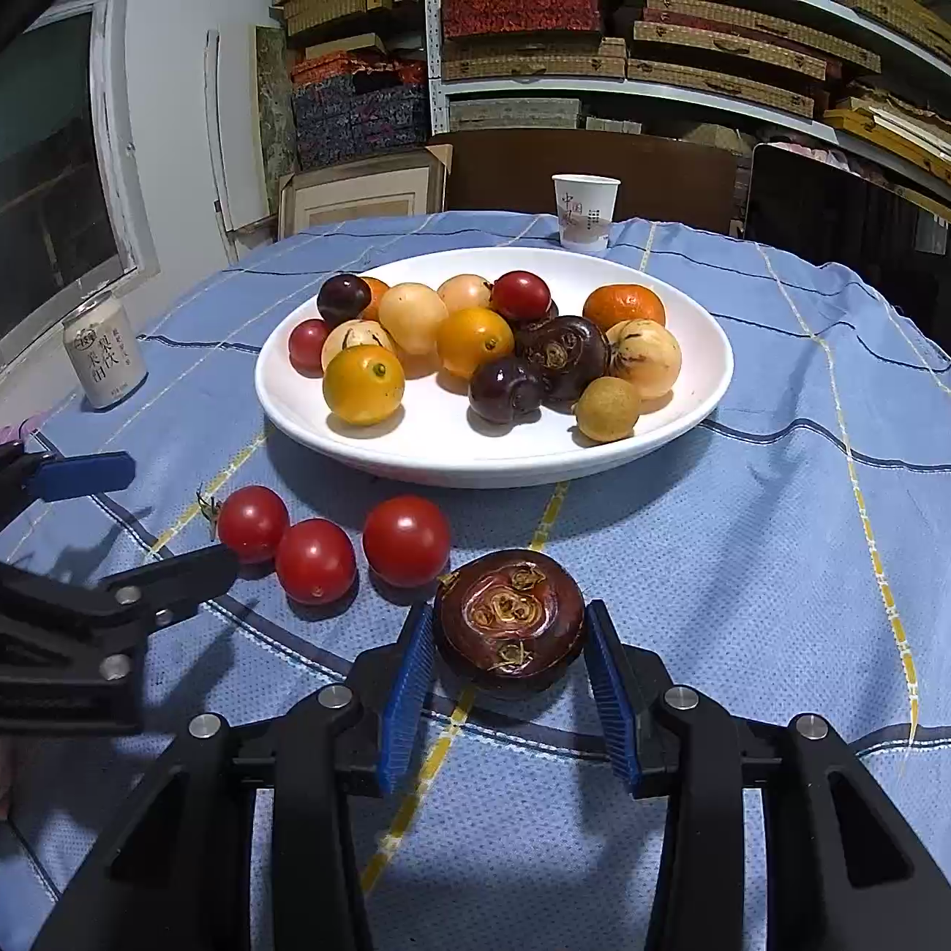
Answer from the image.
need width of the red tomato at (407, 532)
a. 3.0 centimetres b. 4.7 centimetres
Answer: a
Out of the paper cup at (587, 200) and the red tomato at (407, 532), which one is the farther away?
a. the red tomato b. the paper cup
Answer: b
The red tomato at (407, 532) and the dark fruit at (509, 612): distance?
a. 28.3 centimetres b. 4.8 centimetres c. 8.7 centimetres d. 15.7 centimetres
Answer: b
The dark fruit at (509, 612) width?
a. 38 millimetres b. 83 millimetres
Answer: a
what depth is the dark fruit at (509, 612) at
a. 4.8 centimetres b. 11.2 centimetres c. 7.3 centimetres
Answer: b
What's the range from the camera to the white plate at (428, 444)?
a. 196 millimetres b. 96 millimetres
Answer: a
